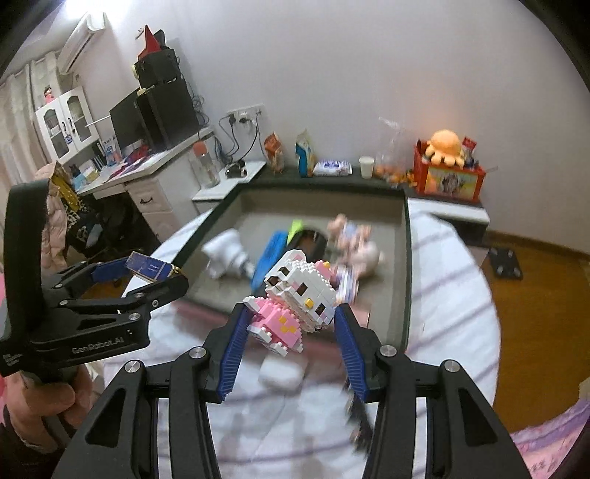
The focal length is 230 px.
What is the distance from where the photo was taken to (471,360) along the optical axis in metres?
0.159

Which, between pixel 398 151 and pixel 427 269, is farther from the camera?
pixel 398 151

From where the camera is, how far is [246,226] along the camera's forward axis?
375 millimetres

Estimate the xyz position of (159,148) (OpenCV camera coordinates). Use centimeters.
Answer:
(-70.0, -55.5, 97.8)

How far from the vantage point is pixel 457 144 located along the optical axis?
68.2cm

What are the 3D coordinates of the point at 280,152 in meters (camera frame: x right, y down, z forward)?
(-0.053, -0.537, 1.138)

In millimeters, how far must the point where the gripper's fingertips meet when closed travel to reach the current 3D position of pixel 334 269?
131

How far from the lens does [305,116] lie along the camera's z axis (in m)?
1.001

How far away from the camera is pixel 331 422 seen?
0.160 metres

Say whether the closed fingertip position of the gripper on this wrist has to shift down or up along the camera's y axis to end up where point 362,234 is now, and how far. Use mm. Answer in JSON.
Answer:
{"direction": "up", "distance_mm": 58}

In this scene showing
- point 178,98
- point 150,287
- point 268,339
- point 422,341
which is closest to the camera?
point 268,339

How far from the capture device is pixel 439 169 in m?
0.749

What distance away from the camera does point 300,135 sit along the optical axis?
3.252 feet

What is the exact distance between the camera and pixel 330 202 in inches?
13.59

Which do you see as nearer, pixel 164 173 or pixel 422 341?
pixel 422 341

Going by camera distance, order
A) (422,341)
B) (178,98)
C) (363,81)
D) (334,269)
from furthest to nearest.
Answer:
(178,98) > (363,81) > (334,269) > (422,341)

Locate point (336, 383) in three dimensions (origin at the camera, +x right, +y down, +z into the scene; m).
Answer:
(0.043, 0.123, 0.187)

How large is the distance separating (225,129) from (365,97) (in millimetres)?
803

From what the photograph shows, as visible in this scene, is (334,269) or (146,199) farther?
(146,199)

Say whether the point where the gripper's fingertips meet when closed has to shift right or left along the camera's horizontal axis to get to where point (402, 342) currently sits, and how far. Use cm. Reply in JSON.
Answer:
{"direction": "right", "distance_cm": 8.8}

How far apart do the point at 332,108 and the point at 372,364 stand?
1143 millimetres

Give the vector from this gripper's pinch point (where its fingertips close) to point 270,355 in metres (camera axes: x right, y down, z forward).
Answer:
(-0.021, 0.064, 0.077)

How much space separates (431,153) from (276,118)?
0.785 metres

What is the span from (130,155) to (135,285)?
1.473 meters

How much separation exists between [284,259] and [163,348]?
229 millimetres

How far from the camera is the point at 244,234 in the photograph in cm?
36.0

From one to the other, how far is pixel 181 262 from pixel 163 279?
137mm
